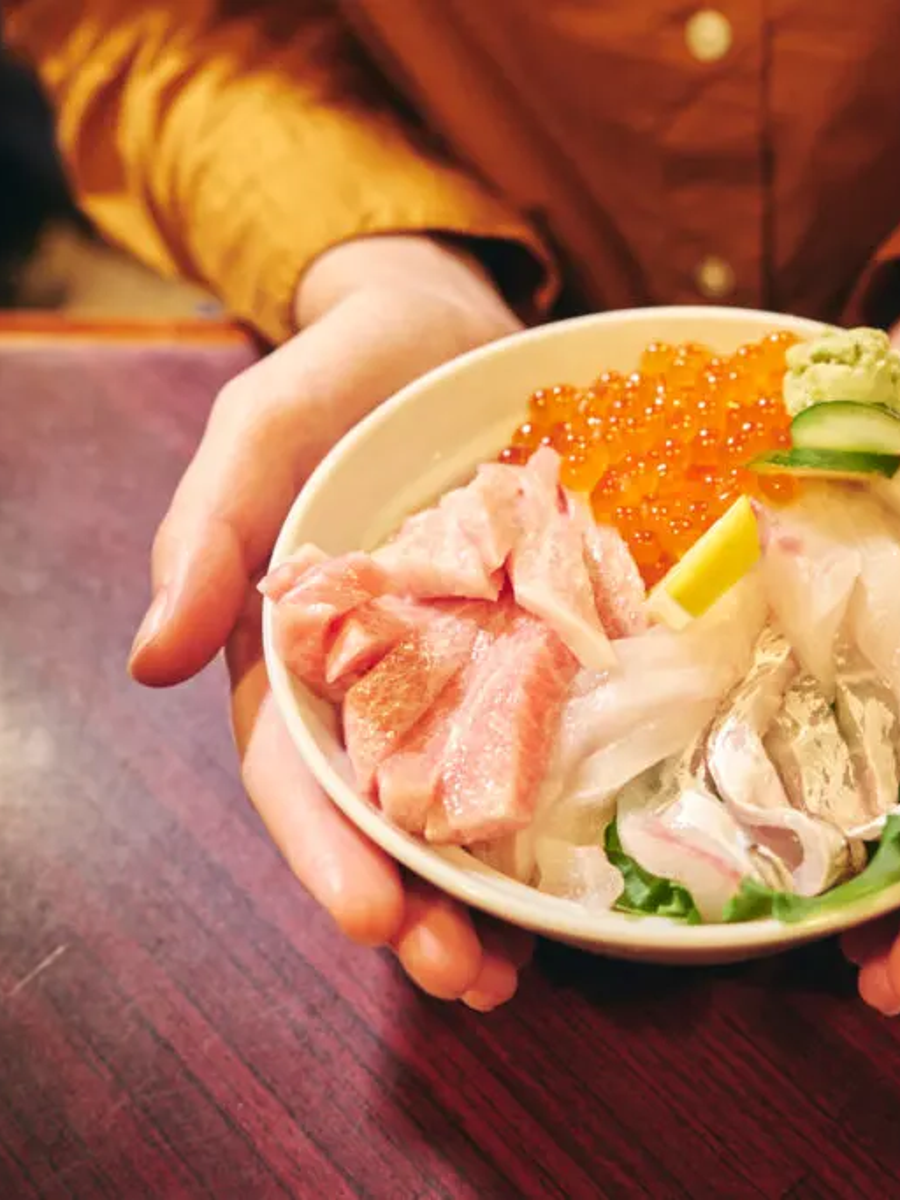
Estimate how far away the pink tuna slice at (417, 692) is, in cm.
28.7
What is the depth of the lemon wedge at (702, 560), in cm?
28.9
